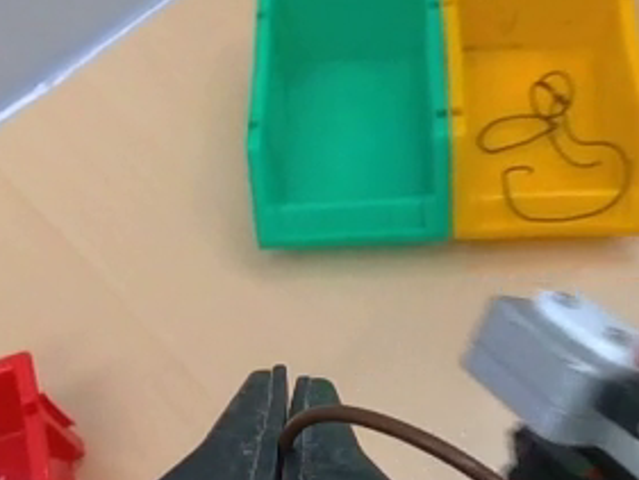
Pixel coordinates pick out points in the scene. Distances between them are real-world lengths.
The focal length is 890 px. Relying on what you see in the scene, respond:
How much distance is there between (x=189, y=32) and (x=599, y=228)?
346 millimetres

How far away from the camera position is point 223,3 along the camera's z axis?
70.9cm

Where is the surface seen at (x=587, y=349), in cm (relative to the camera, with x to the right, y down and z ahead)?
(6.8, 2.8, 22.5)

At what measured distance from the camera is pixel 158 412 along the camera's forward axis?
1.759ft

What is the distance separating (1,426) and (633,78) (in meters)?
0.425

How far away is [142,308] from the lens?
1.884ft

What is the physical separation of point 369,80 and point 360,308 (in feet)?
0.587

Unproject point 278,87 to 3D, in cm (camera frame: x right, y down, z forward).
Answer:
(-2.7, -10.1, 60.3)

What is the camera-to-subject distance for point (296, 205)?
0.546m

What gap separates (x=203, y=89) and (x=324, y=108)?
0.309ft

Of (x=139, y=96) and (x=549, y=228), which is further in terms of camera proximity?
(x=139, y=96)

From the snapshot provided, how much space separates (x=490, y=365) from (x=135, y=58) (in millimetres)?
509

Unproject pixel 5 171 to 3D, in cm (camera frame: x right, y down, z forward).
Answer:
(-22.5, -4.8, 64.4)

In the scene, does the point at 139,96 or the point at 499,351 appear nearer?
the point at 499,351

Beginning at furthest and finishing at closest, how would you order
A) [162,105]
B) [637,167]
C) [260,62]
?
[162,105] > [260,62] > [637,167]

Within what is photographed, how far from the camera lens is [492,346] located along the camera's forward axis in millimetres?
247

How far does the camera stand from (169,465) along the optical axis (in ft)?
1.701

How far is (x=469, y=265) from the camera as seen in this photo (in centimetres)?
56.7

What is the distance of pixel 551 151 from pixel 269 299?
0.695ft

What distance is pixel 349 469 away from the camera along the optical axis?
0.324ft

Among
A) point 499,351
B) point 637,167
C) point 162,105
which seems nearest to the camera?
point 499,351

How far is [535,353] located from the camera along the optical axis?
234 millimetres

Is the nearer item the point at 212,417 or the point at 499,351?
the point at 499,351
